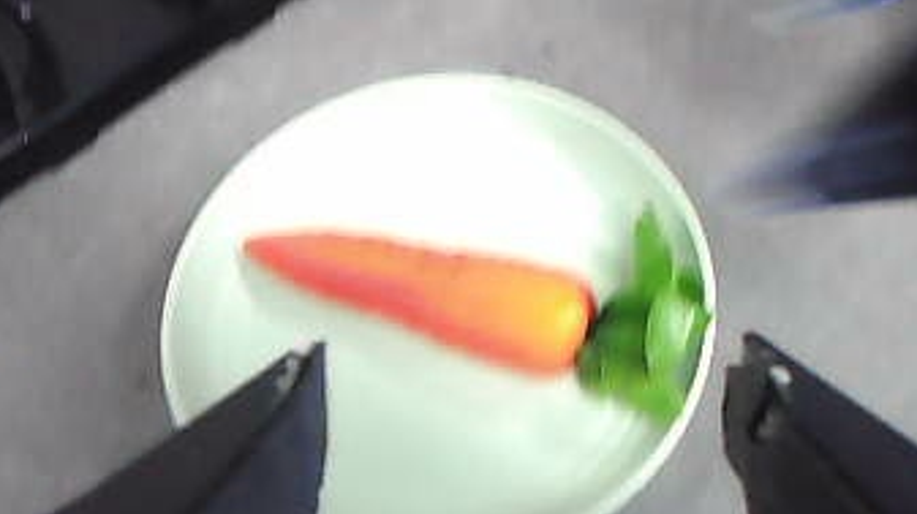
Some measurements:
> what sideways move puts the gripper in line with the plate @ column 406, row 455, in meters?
left by 0.04
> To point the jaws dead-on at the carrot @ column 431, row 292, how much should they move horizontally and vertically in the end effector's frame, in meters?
left by 0.04, down by 0.14
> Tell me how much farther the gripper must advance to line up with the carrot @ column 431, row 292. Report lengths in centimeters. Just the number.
29
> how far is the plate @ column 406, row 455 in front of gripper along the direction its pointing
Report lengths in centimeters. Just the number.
26
